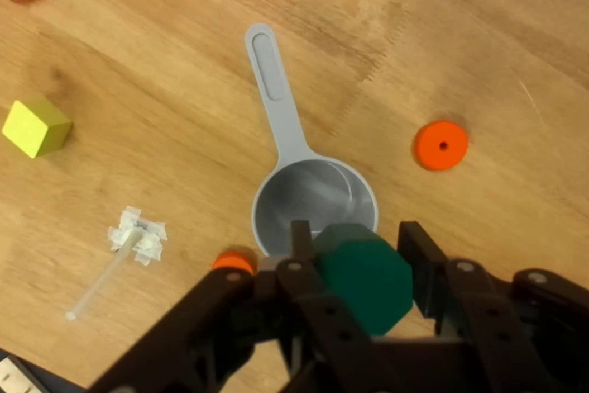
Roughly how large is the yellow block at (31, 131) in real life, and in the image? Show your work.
Physical size ≈ 4.2 cm
Endpoints: (18, 148), (54, 105)
Size in pixels = √((54 - 18)² + (148 - 105)²) = 56 px
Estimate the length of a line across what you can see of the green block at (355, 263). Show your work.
Physical size ≈ 4.7 cm
Endpoints: (324, 229), (404, 316)
Size in pixels = √((404 - 324)² + (316 - 229)²) = 118 px
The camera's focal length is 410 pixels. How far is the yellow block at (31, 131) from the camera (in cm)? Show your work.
Distance from the camera = focal length × physical size / size in pixels = 410 × 4.2 / 56 = 30.8 cm
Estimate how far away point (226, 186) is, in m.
0.334
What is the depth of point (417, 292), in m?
0.146
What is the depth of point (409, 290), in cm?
14.6
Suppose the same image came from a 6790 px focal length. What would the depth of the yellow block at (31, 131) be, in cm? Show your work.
Distance from the camera = focal length × physical size / size in pixels = 6790 × 4.2 / 56 = 509.2 cm
